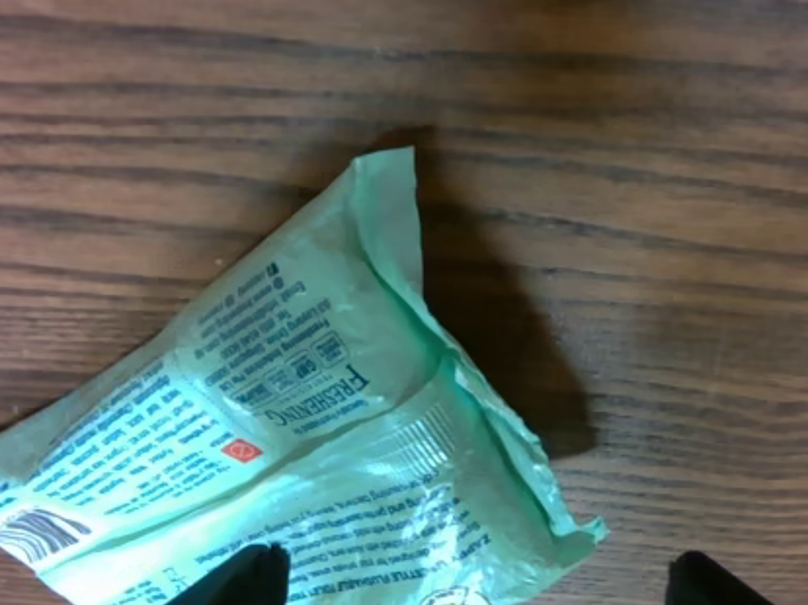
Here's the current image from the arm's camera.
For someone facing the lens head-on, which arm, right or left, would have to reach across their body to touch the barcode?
Left
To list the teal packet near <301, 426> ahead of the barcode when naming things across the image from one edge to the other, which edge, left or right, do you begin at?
Right
